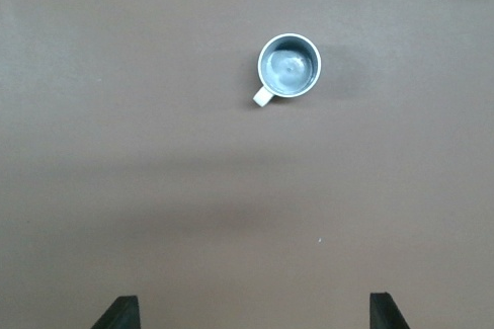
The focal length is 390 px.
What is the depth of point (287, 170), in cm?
63.7
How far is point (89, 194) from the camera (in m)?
0.656
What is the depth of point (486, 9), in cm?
58.3
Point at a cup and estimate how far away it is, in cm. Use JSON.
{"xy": [290, 64], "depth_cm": 59.2}
